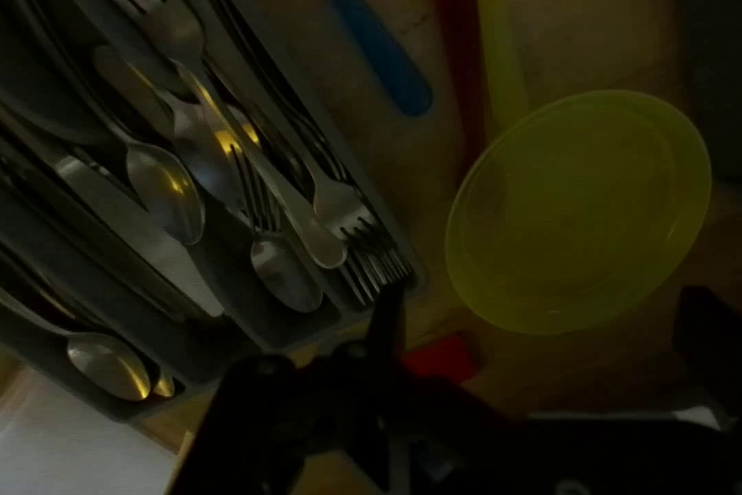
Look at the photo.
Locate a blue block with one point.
There isn't a blue block in this view.
I'm about to grab the whole plate near (578, 213). How wide is it? Tell me briefly.
Something like 18.5 centimetres.
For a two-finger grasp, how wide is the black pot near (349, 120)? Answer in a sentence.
There isn't a black pot in this view.
